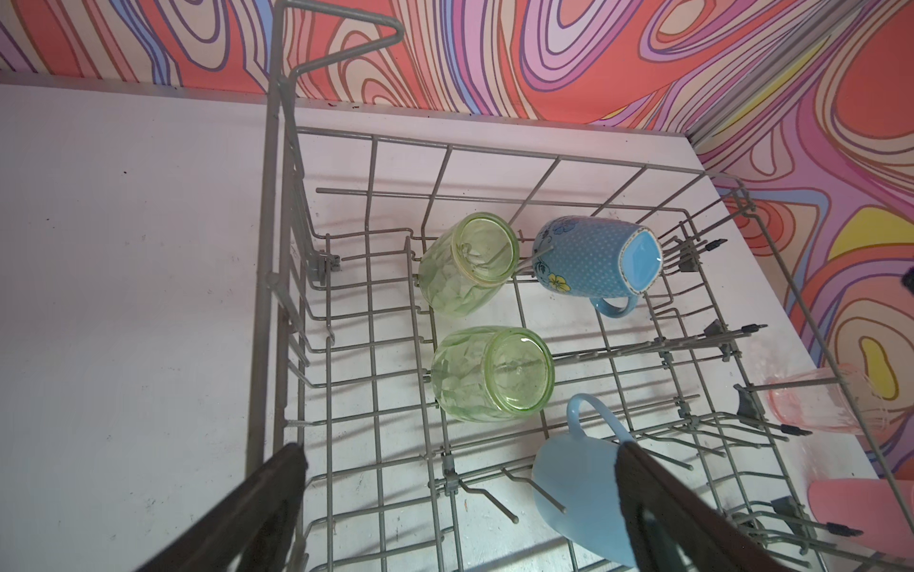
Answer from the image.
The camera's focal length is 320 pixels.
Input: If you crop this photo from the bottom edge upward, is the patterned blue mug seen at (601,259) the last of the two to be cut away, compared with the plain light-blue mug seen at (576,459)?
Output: yes
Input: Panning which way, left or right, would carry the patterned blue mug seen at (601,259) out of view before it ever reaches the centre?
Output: left
